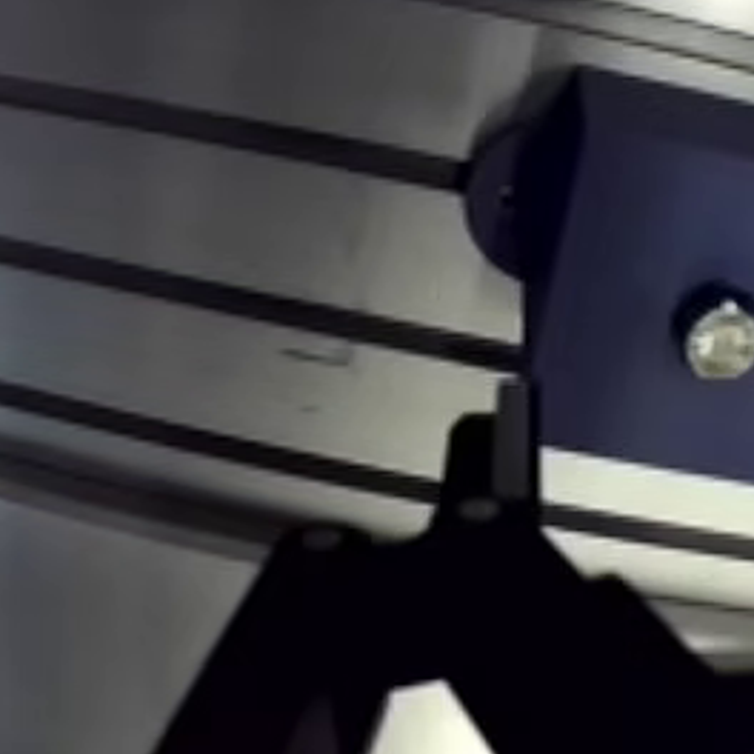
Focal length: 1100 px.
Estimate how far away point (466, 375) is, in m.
0.32
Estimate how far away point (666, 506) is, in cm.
33.2
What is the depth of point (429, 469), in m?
0.33
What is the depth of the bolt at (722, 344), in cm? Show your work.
Actual size ≈ 1.7 cm
Edge pixels: (694, 374), (752, 315)
Apparent size = √((752 − 694)² + (374 − 315)²) = 83 px
Depth = focal length × actual size / apparent size = 1100 × 1.7 / 83 = 22.5 cm
